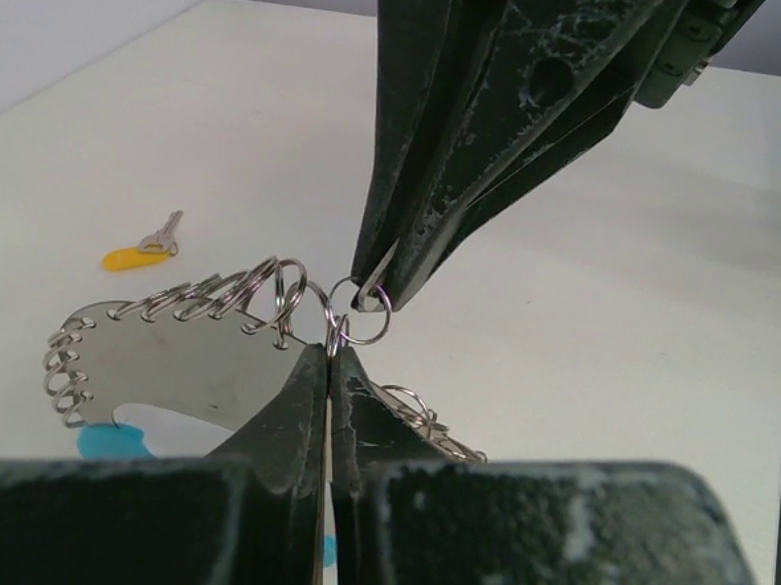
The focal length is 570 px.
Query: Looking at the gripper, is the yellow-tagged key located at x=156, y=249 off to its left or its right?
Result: left
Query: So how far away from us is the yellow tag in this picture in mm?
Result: 402
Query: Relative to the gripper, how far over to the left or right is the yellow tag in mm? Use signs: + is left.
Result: 150
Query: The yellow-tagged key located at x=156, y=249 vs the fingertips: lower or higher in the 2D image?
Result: higher
